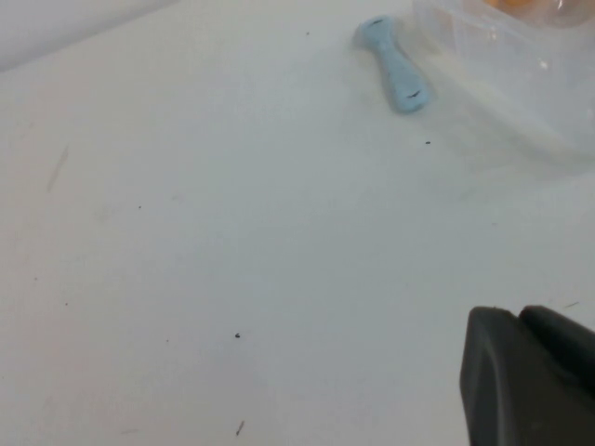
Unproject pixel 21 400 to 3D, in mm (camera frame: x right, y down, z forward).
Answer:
(-141, 87, 289)

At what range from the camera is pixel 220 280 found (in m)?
0.301

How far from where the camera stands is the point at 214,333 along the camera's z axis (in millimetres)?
276

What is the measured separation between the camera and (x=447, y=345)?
0.229m

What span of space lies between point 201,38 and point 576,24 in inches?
12.90

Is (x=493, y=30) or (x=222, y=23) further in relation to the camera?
(x=222, y=23)

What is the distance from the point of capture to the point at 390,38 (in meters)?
0.398

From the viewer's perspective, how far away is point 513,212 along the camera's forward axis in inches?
10.46

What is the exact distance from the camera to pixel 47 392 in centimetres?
28.6

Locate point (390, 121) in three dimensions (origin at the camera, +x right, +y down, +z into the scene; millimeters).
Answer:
(56, -66, 349)

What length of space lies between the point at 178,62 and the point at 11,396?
12.86 inches

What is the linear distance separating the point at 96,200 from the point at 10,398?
6.06 inches

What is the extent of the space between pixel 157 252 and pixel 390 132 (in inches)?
6.16

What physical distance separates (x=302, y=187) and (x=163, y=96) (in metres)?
0.206

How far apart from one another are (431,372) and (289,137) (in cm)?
19.9

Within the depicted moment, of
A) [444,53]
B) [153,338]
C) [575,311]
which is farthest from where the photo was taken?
[444,53]

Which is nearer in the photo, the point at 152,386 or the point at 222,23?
the point at 152,386

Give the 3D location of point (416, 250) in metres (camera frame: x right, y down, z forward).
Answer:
(0.056, 0.010, 0.269)

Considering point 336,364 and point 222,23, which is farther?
point 222,23

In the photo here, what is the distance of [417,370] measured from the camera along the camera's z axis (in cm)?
22.6

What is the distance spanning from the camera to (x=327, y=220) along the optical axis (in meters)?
0.305

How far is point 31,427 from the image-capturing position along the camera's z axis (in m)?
0.273

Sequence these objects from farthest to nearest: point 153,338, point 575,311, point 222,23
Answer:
point 222,23 > point 153,338 > point 575,311
